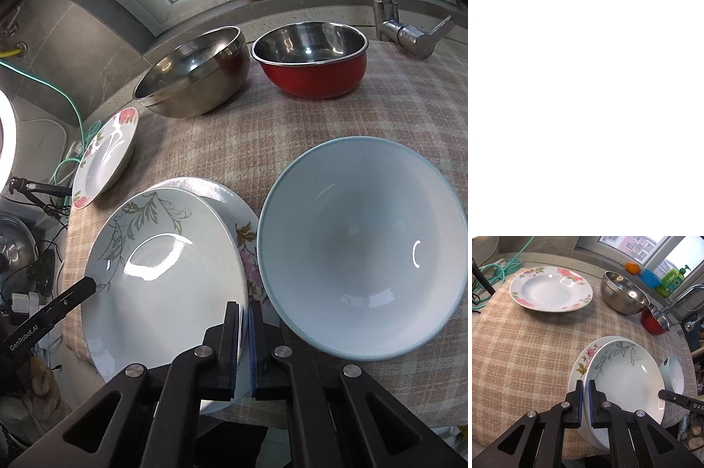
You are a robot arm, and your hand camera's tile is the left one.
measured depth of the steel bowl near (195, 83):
0.17 m
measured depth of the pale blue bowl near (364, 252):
0.11 m
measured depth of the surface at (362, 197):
0.11 m
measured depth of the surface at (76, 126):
0.52 m
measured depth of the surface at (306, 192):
0.11 m
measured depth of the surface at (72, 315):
0.29 m
